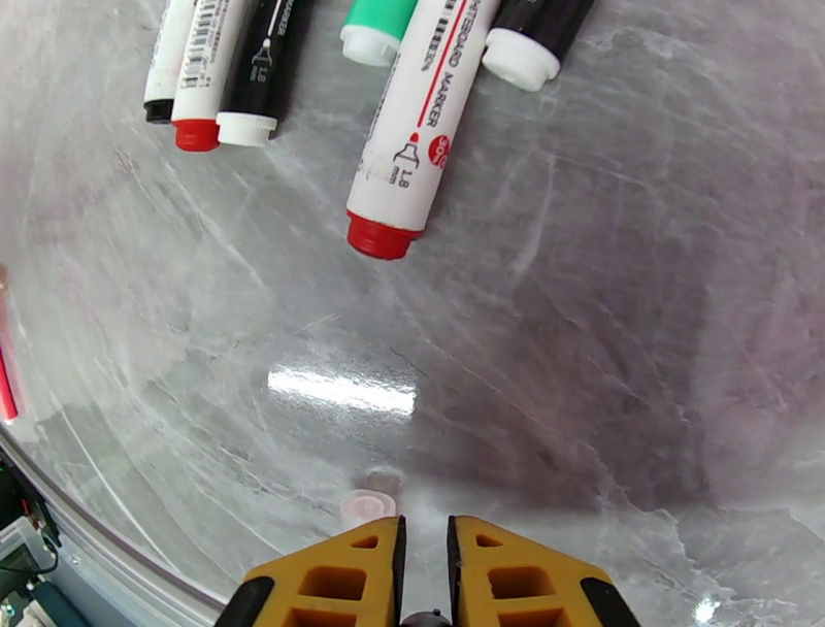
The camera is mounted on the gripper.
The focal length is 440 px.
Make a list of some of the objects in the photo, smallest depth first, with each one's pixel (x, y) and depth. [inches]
- black marker: [528, 42], 2.6 in
- small translucent plastic cap: [512, 56], 2.7 in
- green marker: [372, 32], 2.9 in
- small translucent plastic cap: [362, 44], 3.0 in
- white whiteboard marker: [401, 165], 3.0 in
- white whiteboard marker: [217, 25], 3.1 in
- white whiteboard marker: [177, 17], 3.2 in
- black marker: [259, 86], 3.3 in
- small translucent plastic cap: [374, 239], 3.3 in
- small translucent plastic cap: [249, 130], 3.4 in
- small translucent plastic cap: [192, 135], 3.5 in
- small translucent plastic cap: [358, 507], 4.7 in

